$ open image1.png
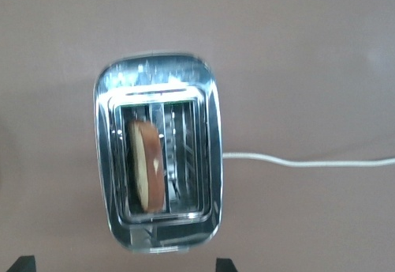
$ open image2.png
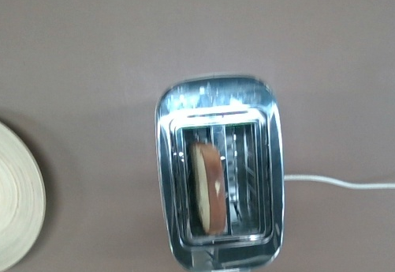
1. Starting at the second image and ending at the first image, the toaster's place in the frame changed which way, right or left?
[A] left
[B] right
[A]
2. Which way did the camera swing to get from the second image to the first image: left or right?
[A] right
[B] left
[A]
